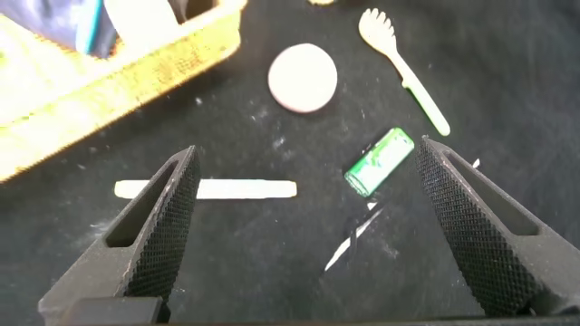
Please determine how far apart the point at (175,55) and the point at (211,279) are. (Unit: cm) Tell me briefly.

Straight line: 19.4 centimetres.

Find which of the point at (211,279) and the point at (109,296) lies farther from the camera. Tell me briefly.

I'd go with the point at (211,279).

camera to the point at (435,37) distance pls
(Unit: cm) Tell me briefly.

Depth: 39.5 centimetres.

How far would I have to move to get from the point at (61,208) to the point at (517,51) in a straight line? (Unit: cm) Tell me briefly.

The distance is about 59.2 centimetres.

